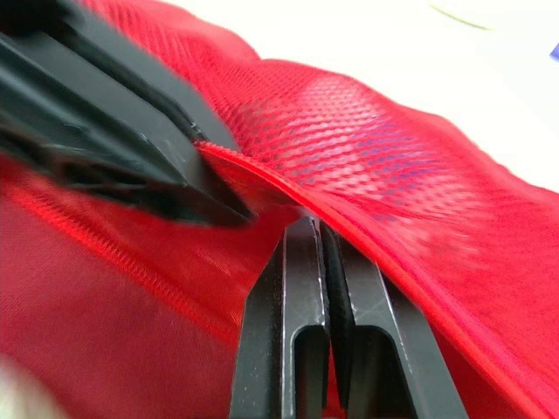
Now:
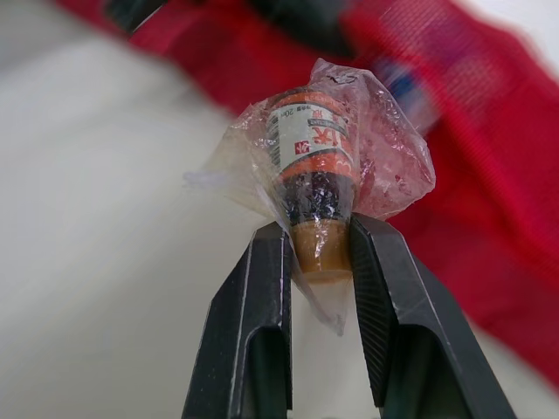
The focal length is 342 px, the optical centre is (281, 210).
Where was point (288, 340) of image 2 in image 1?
on the gripper
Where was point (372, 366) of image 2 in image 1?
on the gripper
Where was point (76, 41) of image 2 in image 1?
out of view
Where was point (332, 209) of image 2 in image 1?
moved
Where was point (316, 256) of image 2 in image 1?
moved
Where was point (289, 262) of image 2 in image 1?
on the gripper
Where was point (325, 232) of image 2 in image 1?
moved
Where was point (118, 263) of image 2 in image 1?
out of view
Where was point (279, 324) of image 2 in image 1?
on the gripper
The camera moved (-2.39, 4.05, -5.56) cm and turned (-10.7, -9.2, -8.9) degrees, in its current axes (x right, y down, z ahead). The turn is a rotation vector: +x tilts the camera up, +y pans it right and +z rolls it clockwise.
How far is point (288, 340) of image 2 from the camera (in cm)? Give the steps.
Same point in image 1: it moves with the camera, so can't triangulate
Depth ≈ 6.1 cm
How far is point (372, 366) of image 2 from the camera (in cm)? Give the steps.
Same point in image 1: it moves with the camera, so can't triangulate
Depth ≈ 7.0 cm
